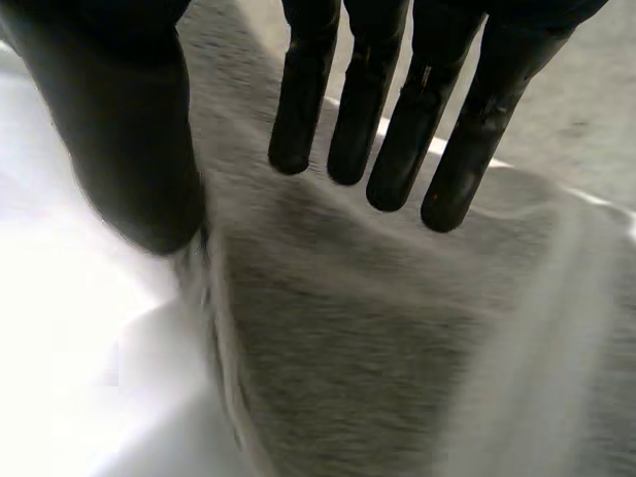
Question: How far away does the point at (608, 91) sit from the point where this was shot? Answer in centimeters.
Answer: 49.5

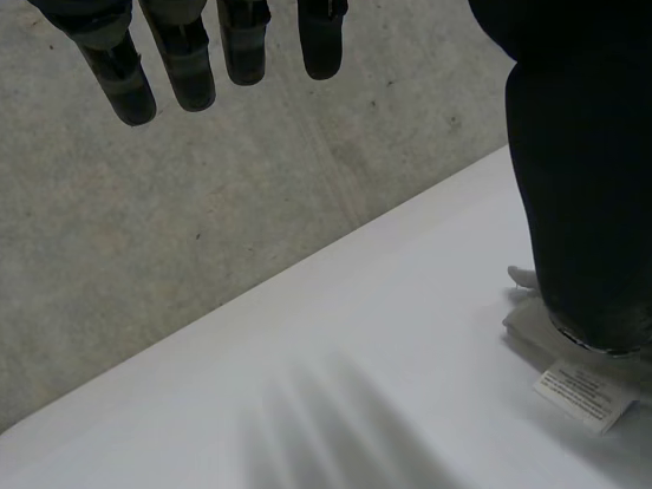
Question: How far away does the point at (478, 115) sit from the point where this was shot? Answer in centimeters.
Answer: 73.3

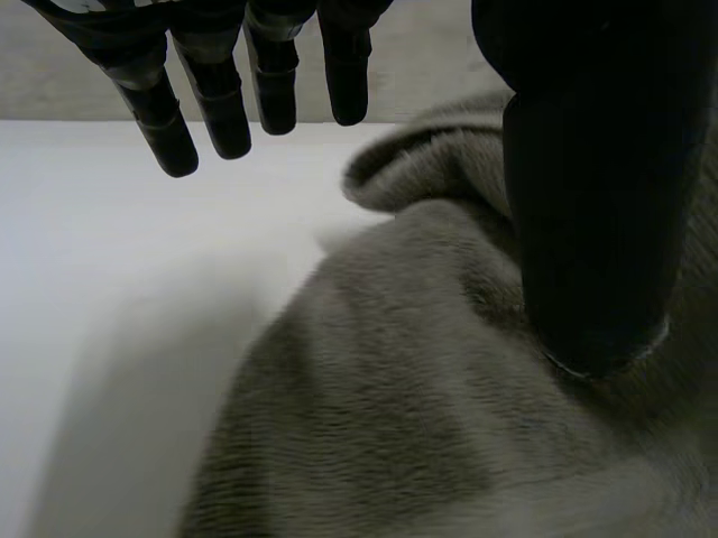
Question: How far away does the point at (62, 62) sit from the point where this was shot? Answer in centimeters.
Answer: 58.3

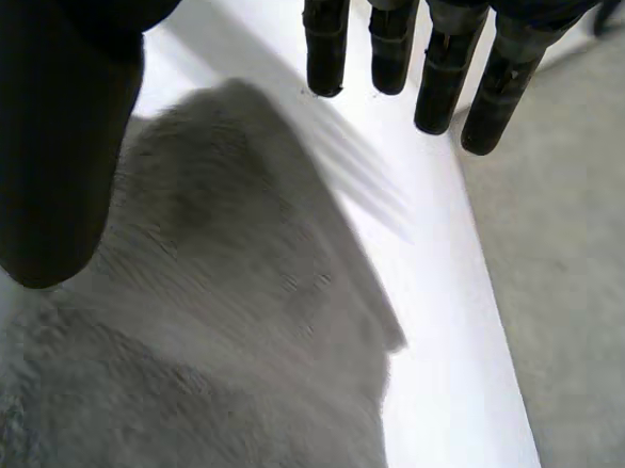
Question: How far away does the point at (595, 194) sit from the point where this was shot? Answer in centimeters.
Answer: 61.3

